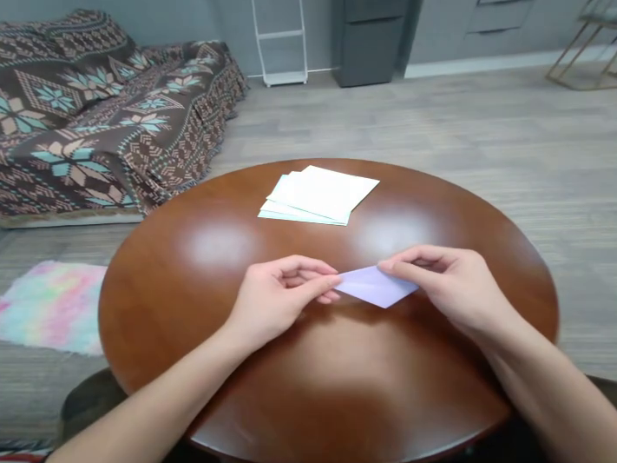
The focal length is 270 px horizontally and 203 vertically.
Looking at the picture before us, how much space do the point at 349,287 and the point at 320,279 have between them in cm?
3.4

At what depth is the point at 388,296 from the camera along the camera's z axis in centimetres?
27.2

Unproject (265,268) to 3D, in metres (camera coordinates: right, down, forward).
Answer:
(-0.042, 0.047, 0.260)

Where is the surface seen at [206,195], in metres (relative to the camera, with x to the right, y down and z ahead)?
(-0.194, -0.091, 0.512)

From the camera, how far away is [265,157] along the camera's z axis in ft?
5.79

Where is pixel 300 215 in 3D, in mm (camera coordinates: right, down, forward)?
(-14, -36, 452)

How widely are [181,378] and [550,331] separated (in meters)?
0.37

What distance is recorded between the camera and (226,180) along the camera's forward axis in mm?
539

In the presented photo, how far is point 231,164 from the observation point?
5.813ft

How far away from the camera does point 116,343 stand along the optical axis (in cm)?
29.6

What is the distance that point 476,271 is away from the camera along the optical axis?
0.24 metres

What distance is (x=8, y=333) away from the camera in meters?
0.93

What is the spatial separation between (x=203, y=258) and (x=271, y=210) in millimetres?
152

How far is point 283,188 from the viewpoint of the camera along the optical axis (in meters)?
0.50

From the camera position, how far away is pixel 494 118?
86.29 inches
